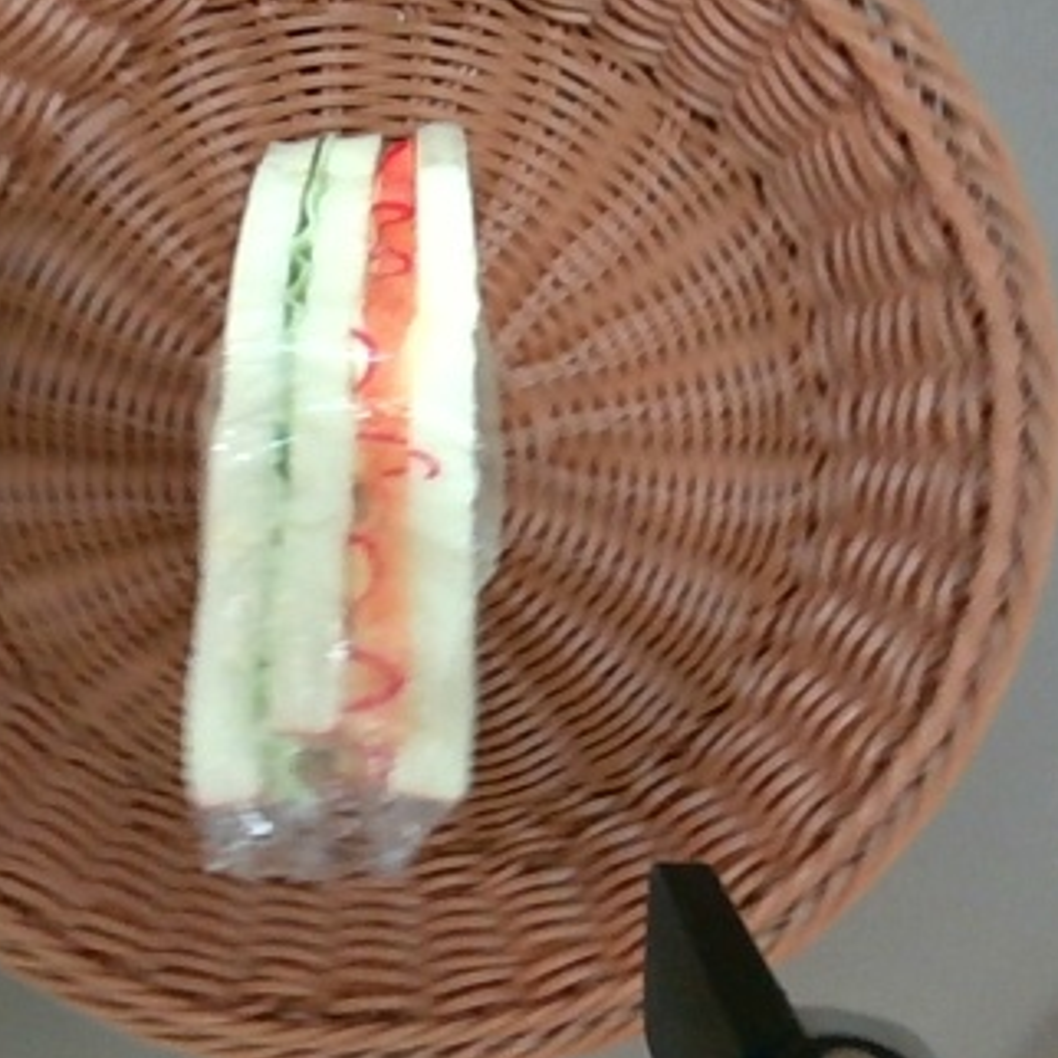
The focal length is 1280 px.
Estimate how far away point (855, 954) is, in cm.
35.5
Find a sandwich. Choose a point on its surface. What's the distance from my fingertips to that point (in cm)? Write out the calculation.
Where the fingertips would meet: pixel (282, 882), depth ~ 16.3 cm
Sandwich: pixel (343, 507), depth ~ 22.9 cm
Forward = object depth - fingertip depth = 22.9 - 16.3 = 6.6 cm
Right of the fingertips ~ 0.6 cm
Down from the fingertips ~ -4.6 cm
Straight-line distance = sqrt(forward**2 + right**2 + down**2) = sqrt(6.6**2 + 0.6**2 + (-4.6)**2) = 8.1 cm
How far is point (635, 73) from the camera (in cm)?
29.7
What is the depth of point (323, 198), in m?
0.269
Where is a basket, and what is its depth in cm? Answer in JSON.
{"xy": [763, 100], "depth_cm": 28.0}
